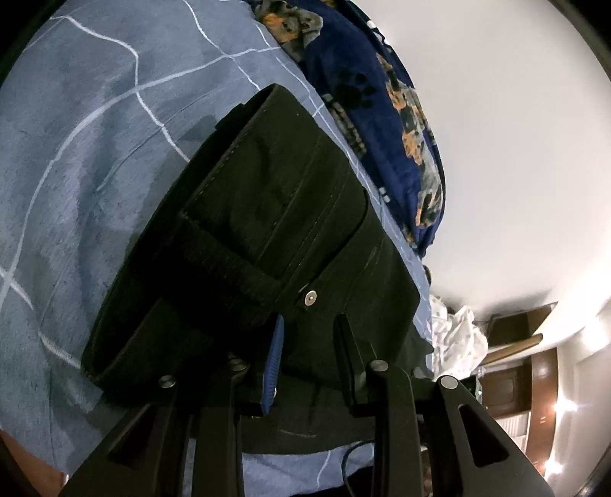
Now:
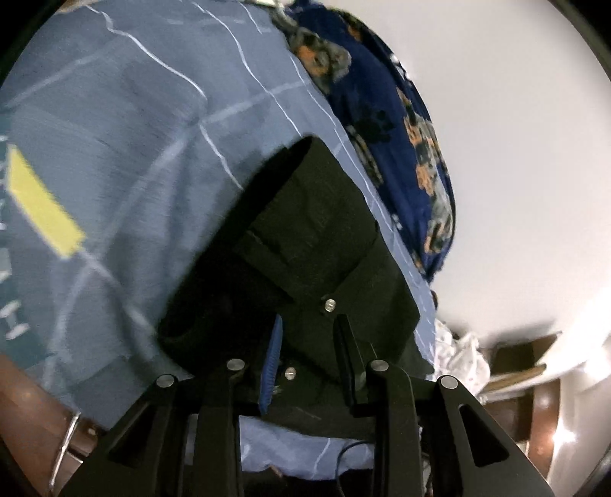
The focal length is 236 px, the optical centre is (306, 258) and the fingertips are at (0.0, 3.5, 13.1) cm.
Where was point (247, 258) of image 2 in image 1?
[191, 249]
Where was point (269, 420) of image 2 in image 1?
[253, 450]
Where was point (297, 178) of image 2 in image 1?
[254, 135]
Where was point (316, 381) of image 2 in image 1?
[308, 387]
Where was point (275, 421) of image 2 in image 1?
[262, 449]
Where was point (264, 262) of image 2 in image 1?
[214, 252]
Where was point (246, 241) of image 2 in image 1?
[186, 226]
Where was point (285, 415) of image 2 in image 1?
[274, 439]
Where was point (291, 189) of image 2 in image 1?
[242, 147]
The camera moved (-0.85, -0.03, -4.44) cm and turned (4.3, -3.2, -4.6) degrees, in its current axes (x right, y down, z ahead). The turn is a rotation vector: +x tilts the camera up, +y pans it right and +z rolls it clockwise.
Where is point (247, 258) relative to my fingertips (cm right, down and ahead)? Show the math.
In image 1: (191, 249)
Lens distortion: too large to triangulate
Depth by eye ≈ 12.5 cm
Right of the camera = (x - centre x) * depth / focal length = (247 - 306) * 12.5 / 236 = -3.1 cm
Down from the camera = (y - centre y) * depth / focal length = (258 - 258) * 12.5 / 236 = 0.0 cm
Offset = (right, down, depth) - fingertips = (-3.1, 0.0, 12.5) - (0.0, 3.5, 13.1) = (-3.1, -3.5, -0.6) cm
Would the fingertips close on that exact spot? no
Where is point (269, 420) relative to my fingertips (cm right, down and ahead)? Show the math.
In image 1: (253, 450)
Lens distortion: too large to triangulate
Depth by eye ≈ 13.5 cm
Right of the camera ≈ -2.6 cm
Down from the camera ≈ 11.3 cm
Offset = (right, down, depth) - fingertips = (-2.6, 11.3, 13.5) - (0.0, 3.5, 13.1) = (-2.6, 7.8, 0.4) cm
Would the fingertips close on that exact spot? no
